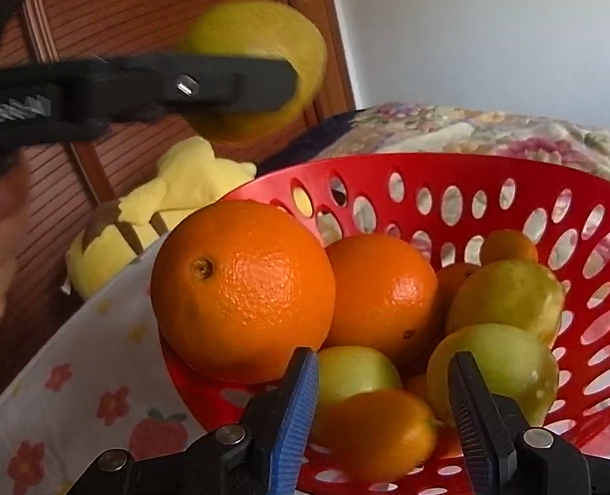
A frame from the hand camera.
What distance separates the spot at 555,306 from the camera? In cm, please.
about 16.2 cm
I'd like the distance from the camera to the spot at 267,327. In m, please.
about 0.138 m
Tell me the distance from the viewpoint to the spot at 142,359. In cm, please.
about 30.7 cm
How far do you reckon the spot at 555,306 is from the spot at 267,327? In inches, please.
about 5.2 in
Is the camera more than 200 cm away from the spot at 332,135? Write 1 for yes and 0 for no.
0
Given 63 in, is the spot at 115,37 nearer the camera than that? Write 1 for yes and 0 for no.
1
